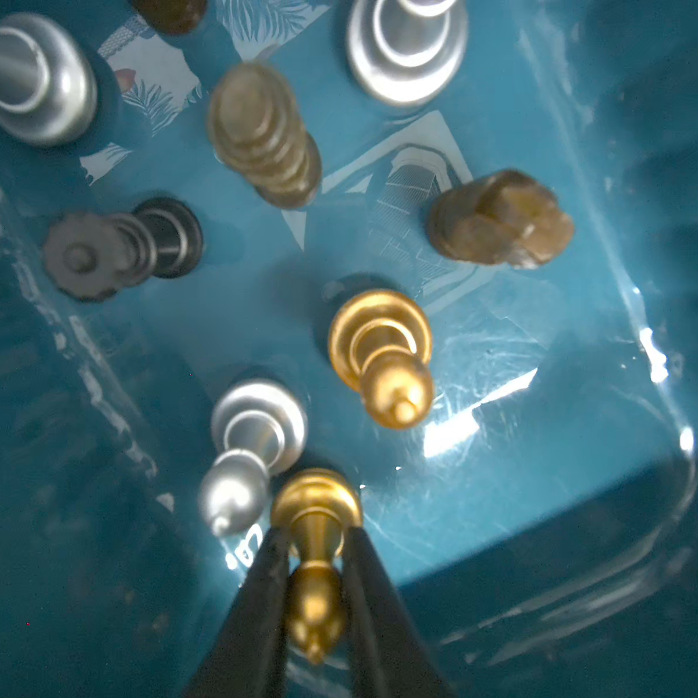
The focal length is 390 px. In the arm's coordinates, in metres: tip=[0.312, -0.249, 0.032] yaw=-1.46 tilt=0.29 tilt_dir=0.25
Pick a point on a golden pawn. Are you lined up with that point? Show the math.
Golden pawn: pixel (364, 330)
Where the gripper would land: (320, 551)
Error right in the picture ≈ 0.010 m
Error up in the picture ≈ 0.051 m
Picture right, in the arm's axes = (cos(yaw), sin(yaw)) = (cos(-1.46), sin(-1.46)) = (0.111, -0.994)
Picture up, in the arm's axes = (-sin(yaw), cos(yaw)) = (0.994, 0.111)
Move = error right × picture right + error up × picture up = 0.010 × (0.111, -0.994) + 0.051 × (0.994, 0.111) = (0.052, -0.004) m
Target = tip + move = (0.312, -0.249) + (0.052, -0.004) = (0.364, -0.253) m
Distance to move = √(0.052² + (-0.004)²) = 0.052 m
Lined up (within 0.02 m)? 0.052 ≥ 0.02, so no
